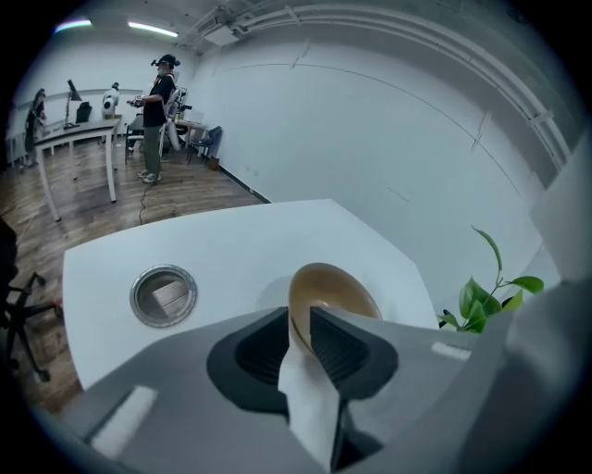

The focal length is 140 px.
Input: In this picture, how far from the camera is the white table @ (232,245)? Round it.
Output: 19 cm
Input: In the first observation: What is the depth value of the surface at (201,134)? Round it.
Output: 217 cm
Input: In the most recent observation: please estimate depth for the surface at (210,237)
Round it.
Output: 18 cm
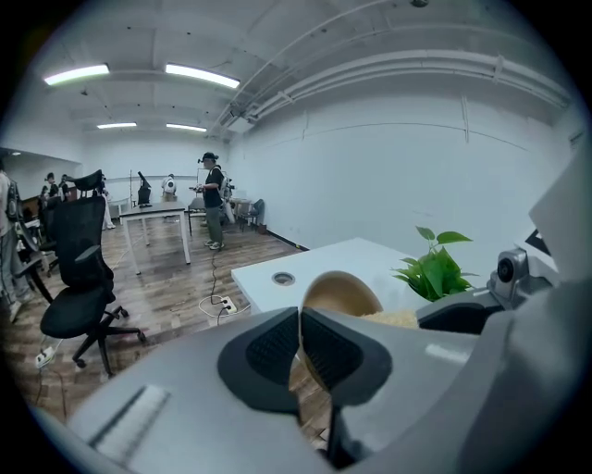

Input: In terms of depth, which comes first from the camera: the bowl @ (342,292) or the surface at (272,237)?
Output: The bowl @ (342,292)
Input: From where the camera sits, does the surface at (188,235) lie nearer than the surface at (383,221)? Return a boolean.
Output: False
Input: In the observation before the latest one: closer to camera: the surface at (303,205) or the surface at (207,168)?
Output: The surface at (303,205)
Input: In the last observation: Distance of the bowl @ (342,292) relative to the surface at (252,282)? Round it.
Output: 27 cm
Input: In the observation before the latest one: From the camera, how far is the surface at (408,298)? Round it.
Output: 30 cm
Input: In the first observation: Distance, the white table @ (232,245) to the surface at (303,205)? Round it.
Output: 31 cm
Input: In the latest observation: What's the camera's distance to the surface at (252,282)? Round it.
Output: 34 cm
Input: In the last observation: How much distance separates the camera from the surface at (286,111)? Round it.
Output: 232 cm
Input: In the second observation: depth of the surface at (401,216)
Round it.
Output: 136 cm
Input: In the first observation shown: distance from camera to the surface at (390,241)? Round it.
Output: 135 cm
